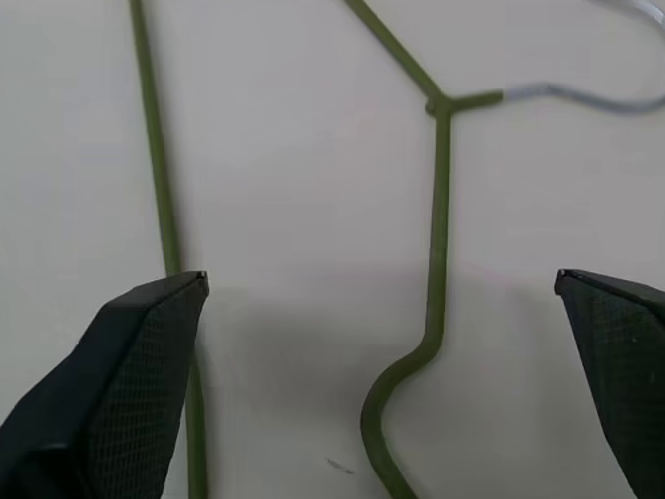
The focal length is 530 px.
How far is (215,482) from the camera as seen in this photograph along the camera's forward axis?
10.8 centimetres

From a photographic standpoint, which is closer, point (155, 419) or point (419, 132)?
point (155, 419)

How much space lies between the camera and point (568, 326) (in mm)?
125

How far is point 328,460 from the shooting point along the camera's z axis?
0.112m

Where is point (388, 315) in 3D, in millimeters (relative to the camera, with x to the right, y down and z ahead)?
(13, 16, 126)

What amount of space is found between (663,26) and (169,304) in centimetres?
19.2

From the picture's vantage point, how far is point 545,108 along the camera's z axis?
15.7 centimetres

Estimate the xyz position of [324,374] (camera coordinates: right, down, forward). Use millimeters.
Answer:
(-2, 28, 119)

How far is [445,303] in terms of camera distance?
0.418ft

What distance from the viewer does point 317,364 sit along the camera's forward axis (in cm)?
12.0

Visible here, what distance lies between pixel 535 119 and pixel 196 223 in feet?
0.335

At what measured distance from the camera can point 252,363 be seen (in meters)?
0.118

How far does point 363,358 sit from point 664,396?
0.208 feet

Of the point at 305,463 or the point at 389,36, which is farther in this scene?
the point at 389,36

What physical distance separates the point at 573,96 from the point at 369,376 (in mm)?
108

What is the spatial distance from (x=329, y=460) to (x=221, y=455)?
0.023 metres

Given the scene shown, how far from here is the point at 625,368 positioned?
0.079 meters

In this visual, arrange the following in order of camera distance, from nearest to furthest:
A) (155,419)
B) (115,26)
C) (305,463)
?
1. (155,419)
2. (305,463)
3. (115,26)

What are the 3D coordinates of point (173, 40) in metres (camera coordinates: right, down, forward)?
(-0.049, -0.064, 0.159)

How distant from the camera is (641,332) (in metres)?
0.075

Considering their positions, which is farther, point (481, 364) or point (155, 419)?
point (481, 364)

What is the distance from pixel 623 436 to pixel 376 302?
6.0 cm

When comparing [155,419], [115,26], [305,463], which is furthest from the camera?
[115,26]
